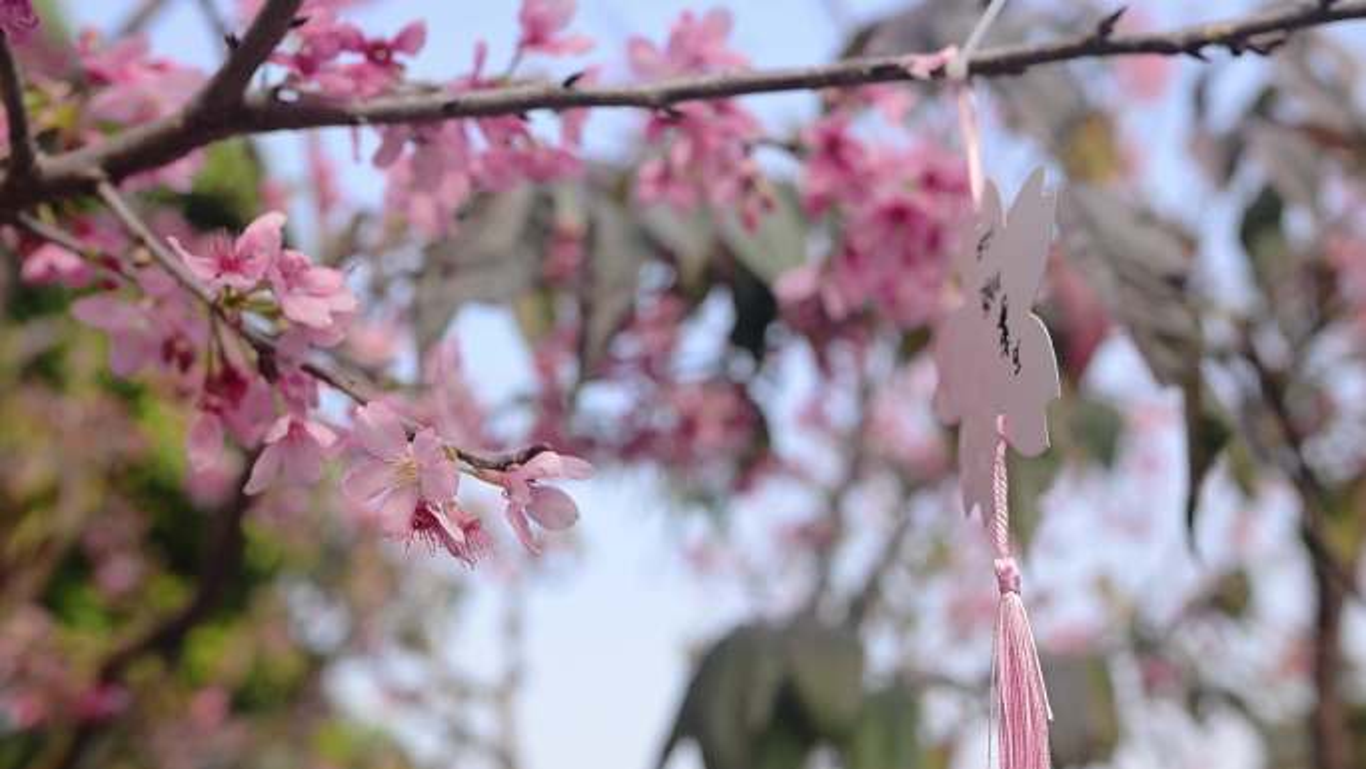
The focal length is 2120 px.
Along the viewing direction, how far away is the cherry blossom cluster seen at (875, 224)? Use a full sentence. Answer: The cherry blossom cluster seen at (875, 224) appears at a camera distance of 73.0 centimeters.
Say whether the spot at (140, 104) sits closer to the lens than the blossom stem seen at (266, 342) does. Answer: No
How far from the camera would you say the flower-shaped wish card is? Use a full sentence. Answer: The flower-shaped wish card appears at a camera distance of 49.4 centimeters.
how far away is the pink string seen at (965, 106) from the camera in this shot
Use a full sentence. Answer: From the lens, the pink string seen at (965, 106) is about 54.2 centimeters away.
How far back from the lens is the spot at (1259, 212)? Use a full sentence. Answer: From the viewpoint of this photo, the spot at (1259, 212) is 87.1 centimeters away.
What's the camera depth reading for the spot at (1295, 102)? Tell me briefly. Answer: The spot at (1295, 102) sits 86.4 centimeters from the camera.
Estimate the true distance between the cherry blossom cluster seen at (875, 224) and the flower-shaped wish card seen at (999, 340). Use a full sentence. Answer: The flower-shaped wish card seen at (999, 340) lies at a distance from the cherry blossom cluster seen at (875, 224) of about 24.0 centimeters.
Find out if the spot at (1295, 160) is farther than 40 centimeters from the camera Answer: Yes
